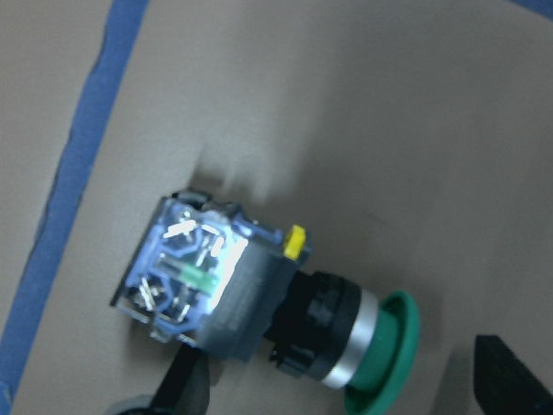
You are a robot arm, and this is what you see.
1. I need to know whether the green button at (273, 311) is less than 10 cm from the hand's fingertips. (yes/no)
yes
